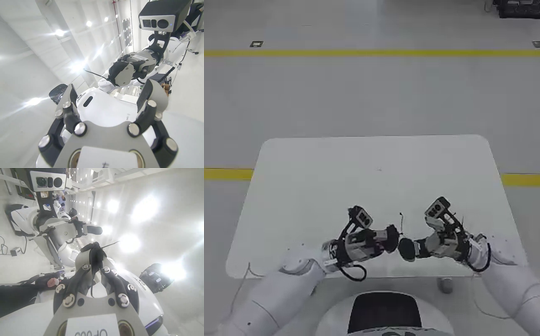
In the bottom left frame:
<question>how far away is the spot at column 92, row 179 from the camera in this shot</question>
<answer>That's 4.79 m.</answer>
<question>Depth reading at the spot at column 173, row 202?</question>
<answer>Close to 2.70 m.</answer>
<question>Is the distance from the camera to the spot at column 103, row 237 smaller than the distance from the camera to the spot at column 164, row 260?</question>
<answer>No.</answer>
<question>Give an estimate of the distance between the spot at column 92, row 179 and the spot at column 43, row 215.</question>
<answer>Best guess: 6.66 m.</answer>
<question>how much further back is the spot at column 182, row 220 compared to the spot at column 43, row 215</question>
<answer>About 2.39 m further away.</answer>
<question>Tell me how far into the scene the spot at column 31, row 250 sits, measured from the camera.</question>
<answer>That's 2.39 m.</answer>
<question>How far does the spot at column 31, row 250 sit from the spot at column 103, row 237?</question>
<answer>Around 4.02 m.</answer>
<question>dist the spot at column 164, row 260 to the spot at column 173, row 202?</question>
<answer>About 2.28 m apart.</answer>
